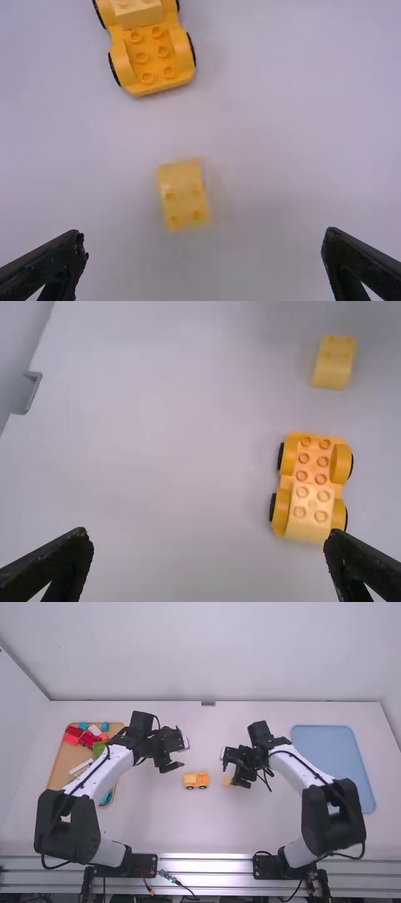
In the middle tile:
> How far left/right must the TCP travel to sit in line with the light-yellow block at (312, 511)?
Right by 8.3 cm
> How much farther forward along the gripper's pointing direction is the light-yellow block at (312, 511) than the fingertips?
8.3 cm
